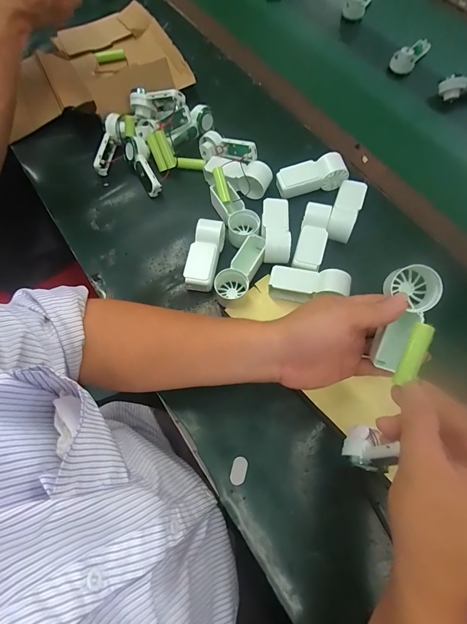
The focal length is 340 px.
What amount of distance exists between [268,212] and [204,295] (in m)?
0.137

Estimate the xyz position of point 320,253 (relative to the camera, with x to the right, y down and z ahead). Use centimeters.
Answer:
(10.5, -7.0, 40.5)

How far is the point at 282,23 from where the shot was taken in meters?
0.716

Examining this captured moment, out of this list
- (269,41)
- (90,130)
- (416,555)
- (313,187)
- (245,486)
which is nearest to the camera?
(416,555)

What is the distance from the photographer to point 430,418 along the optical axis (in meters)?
0.219

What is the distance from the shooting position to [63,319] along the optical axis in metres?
0.303

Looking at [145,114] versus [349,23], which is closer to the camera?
[145,114]

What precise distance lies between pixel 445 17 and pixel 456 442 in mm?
865

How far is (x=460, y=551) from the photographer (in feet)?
0.626

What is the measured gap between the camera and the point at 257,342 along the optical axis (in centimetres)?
28.0

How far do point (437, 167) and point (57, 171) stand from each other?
0.606 m

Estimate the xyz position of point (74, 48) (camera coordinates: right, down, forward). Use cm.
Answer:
(-29.8, -49.4, 63.0)

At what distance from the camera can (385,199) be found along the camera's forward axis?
46.0 cm

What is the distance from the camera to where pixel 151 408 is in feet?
1.672

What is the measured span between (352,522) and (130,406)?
0.327 m

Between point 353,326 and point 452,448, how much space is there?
101mm

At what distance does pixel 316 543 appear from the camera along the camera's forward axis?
317mm

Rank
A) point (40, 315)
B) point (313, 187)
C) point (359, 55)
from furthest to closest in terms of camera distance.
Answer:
point (359, 55)
point (313, 187)
point (40, 315)

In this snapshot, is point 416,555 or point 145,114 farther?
point 145,114

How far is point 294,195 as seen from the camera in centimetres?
46.4

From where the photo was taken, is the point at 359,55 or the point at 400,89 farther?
the point at 359,55

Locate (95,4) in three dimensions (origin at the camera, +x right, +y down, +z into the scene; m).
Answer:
(-0.266, -0.595, 0.649)

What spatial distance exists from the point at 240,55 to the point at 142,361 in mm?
626
